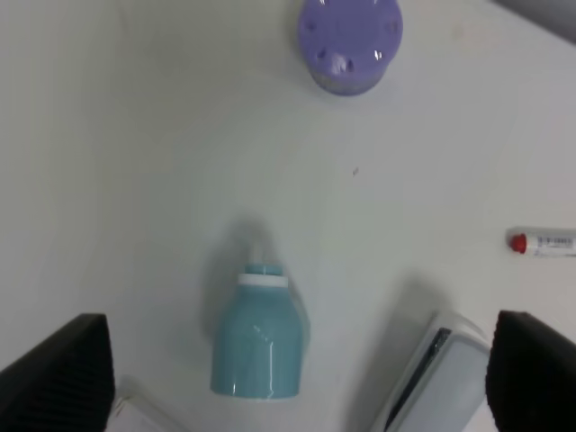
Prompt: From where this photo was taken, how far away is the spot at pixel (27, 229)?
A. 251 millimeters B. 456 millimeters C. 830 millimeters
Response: B.

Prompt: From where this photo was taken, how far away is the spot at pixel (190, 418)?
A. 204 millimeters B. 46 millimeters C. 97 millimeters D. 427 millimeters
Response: D.

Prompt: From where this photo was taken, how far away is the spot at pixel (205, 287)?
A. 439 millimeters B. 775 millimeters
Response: A.

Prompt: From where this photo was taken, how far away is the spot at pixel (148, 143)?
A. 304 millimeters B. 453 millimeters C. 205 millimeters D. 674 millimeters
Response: B.

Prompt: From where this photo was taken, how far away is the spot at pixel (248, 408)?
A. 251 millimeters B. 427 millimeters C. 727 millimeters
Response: B.

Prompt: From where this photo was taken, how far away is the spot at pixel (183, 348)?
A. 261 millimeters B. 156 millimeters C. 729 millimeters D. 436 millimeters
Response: D.

